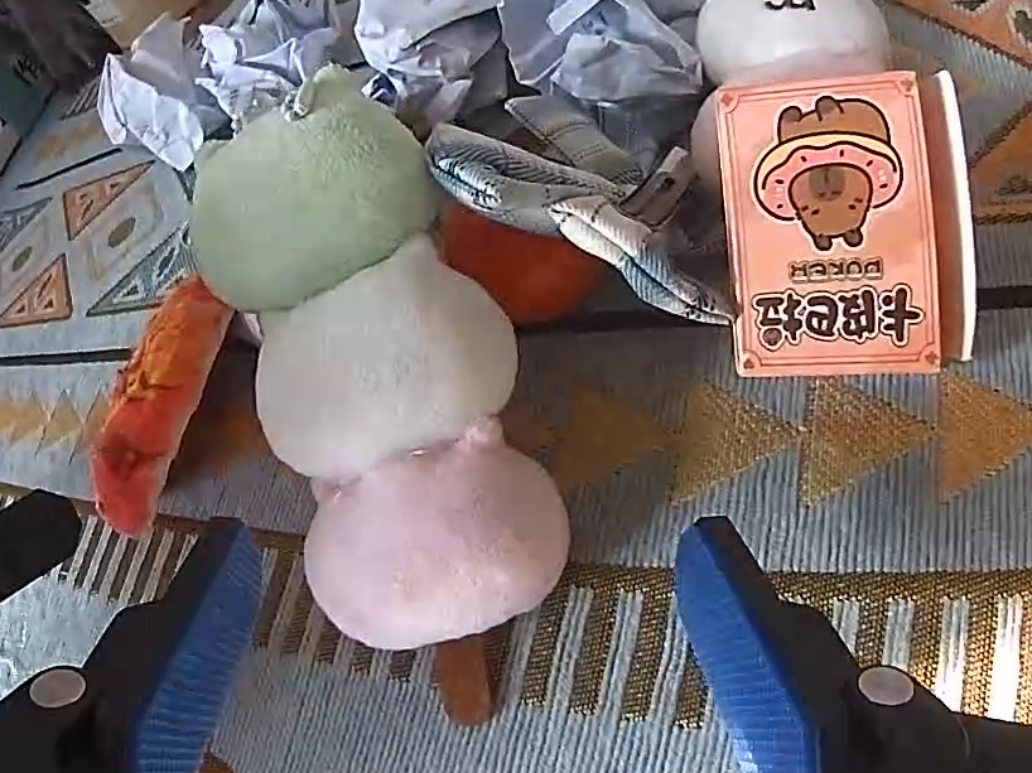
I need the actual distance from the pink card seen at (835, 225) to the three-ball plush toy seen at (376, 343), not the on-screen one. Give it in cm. 8.6 cm
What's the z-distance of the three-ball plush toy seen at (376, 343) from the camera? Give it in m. 0.140 m
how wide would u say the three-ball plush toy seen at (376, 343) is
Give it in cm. 5.2 cm
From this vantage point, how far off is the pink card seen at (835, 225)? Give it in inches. 5.0 in
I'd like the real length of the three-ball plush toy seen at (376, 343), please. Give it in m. 0.105 m
